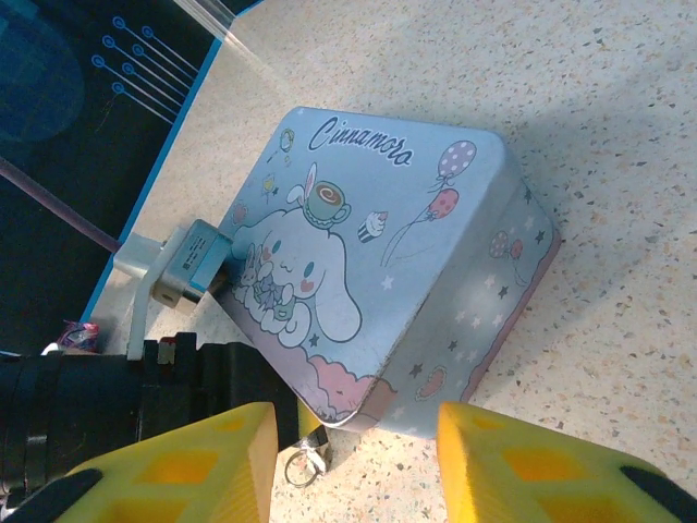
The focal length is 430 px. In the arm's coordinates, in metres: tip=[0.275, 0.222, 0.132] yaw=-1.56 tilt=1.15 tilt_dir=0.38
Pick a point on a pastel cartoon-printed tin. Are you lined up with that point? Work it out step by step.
Pastel cartoon-printed tin: pixel (359, 251)
Going straight down, the gripper lands at: (542, 473)
Gap right in the image: about -0.032 m
Gap up in the image: about 0.084 m
Image right, in the arm's axes = (cos(yaw), sin(yaw)) = (cos(-1.56), sin(-1.56)) = (0.011, -1.000)
Image up, in the arm's axes = (-sin(yaw), cos(yaw)) = (1.000, 0.011)
Move = gap right * image right + gap up * image up = -0.032 * (0.011, -1.000) + 0.084 * (1.000, 0.011) = (0.084, 0.033) m
Target = tip + move = (0.275, 0.222) + (0.084, 0.033) = (0.359, 0.255) m
Length of the move = sqrt(0.084^2 + 0.033^2) = 0.090 m
Lined up (within 0.02 m)? 0.090 >= 0.02, so no
